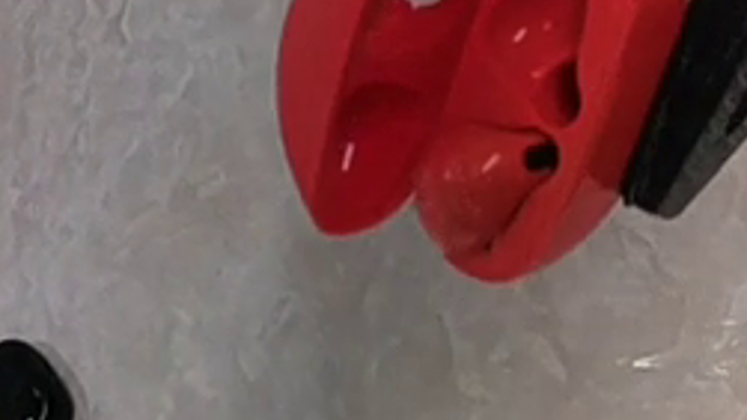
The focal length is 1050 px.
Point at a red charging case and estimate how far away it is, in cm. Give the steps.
Pixel: (465, 72)
Endpoints: (286, 20), (640, 126)
Span in the image = sqrt((640 - 286)**2 + (126 - 20)**2) = 370 px
Actual span ~ 4.6 cm
Depth = focal length * actual span / span in the image = 1050 * 4.6 / 370 = 13.1 cm
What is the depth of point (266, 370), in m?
0.37
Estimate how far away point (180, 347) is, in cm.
38.9
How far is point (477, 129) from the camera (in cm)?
12.7
